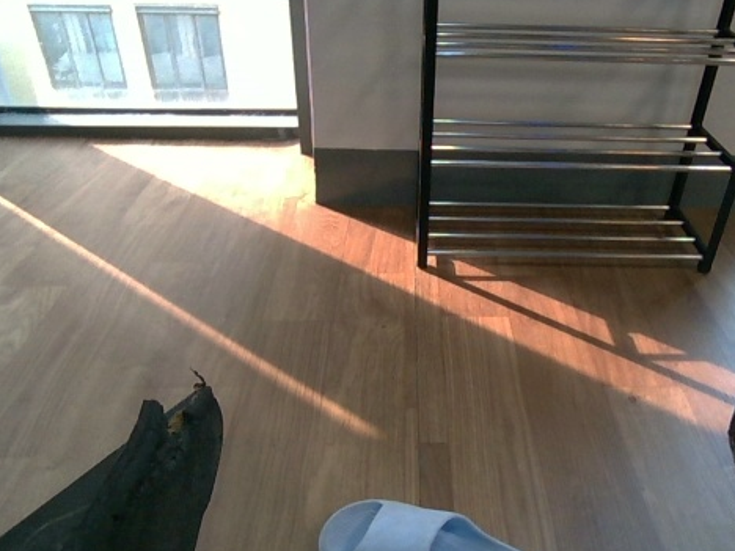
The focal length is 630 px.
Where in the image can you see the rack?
(588,41)

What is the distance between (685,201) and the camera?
125.0cm

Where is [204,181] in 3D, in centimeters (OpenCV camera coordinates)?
(-34.1, -19.9, 135.2)

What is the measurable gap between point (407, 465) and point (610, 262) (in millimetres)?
544

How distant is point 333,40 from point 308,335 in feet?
1.878

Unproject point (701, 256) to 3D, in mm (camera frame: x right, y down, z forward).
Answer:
(575, -33, 1037)

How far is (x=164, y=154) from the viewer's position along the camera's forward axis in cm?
148.5

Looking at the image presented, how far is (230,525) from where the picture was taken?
649 millimetres

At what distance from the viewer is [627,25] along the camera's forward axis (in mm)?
1096

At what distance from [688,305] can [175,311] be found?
30.42 inches

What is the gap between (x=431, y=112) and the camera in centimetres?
96.7

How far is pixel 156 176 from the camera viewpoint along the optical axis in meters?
1.372

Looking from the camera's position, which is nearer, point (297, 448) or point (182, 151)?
point (297, 448)

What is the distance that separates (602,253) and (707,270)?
173mm

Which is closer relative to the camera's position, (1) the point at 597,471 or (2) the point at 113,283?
(1) the point at 597,471

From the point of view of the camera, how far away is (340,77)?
1.178m

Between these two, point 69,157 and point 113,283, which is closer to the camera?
point 113,283

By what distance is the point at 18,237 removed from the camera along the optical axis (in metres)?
1.142
